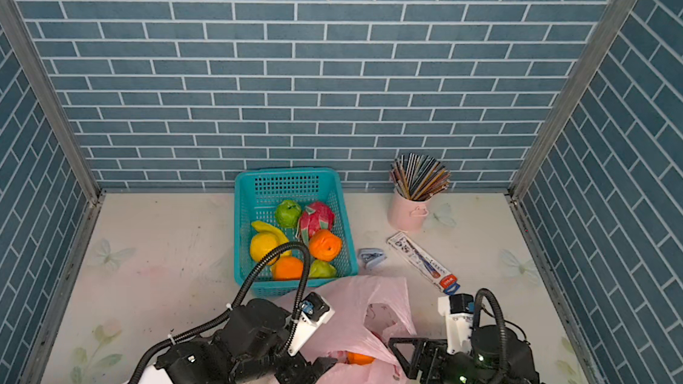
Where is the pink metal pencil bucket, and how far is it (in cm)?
(405, 215), 110.1 cm
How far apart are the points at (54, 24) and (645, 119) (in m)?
1.17
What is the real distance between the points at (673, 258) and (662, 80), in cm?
31.6
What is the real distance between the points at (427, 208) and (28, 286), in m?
0.93
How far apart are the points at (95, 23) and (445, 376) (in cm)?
93.5
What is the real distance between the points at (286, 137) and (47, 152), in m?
0.57
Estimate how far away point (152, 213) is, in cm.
120.4
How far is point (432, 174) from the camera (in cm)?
107.5
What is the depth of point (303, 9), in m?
0.89
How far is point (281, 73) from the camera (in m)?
0.99
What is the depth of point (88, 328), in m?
0.97
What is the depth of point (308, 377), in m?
0.66
